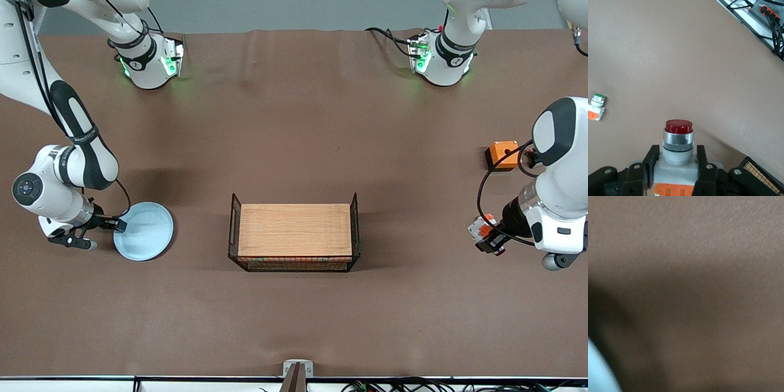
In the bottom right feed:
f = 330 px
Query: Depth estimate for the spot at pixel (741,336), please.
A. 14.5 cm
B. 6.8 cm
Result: A. 14.5 cm
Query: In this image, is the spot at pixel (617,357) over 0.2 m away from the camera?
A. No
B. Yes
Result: A. No
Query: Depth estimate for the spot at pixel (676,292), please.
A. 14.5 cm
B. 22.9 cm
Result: A. 14.5 cm
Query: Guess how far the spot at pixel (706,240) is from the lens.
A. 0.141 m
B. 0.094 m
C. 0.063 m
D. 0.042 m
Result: A. 0.141 m
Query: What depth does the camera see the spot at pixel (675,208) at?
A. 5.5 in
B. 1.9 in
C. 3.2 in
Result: A. 5.5 in
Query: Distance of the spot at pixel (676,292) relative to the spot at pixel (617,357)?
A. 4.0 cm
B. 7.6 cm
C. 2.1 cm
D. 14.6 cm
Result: A. 4.0 cm
